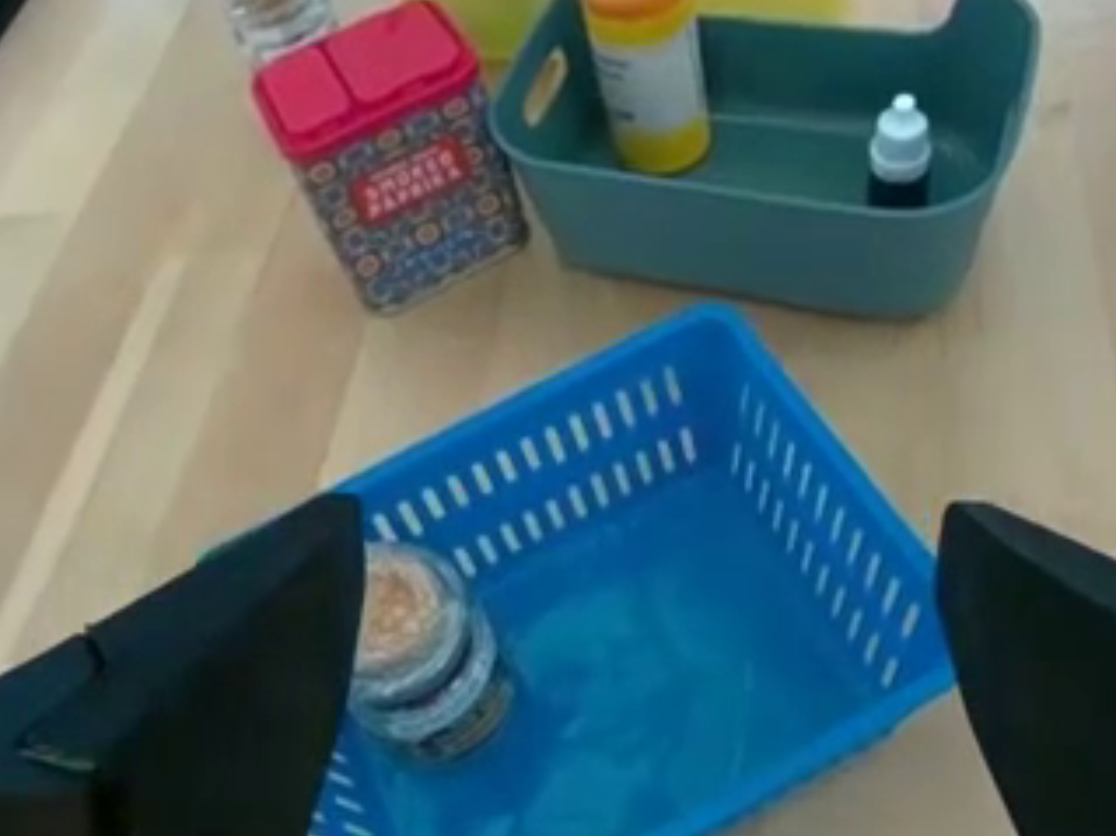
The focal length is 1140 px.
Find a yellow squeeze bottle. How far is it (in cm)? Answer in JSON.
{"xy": [631, 8], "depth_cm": 34.7}
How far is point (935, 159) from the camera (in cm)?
37.6
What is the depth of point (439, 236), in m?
0.375
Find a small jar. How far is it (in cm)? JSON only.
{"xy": [411, 655], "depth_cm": 25.2}
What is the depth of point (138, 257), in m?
0.436
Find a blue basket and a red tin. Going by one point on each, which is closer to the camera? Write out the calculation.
Blue basket: at (617, 582), depth ≈ 31.0 cm
Red tin: at (393, 152), depth ≈ 34.5 cm
Depths: 31.0 < 34.5
Closer: blue basket
